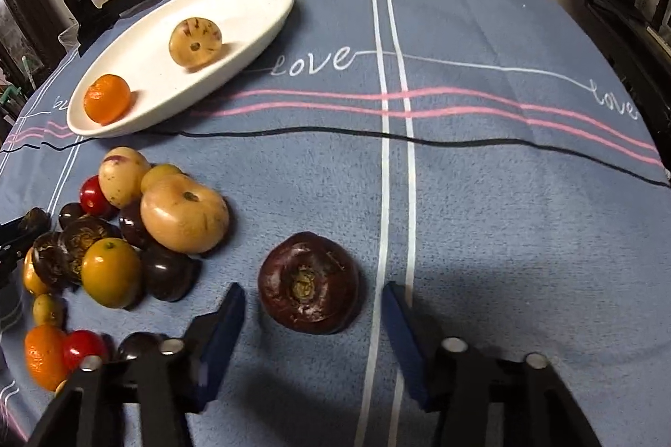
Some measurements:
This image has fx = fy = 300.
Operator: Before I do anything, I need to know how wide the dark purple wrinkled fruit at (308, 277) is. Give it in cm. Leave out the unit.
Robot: 4.1
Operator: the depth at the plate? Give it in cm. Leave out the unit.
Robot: 25.2
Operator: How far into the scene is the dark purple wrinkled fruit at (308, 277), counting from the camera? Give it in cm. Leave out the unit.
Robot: 11.5
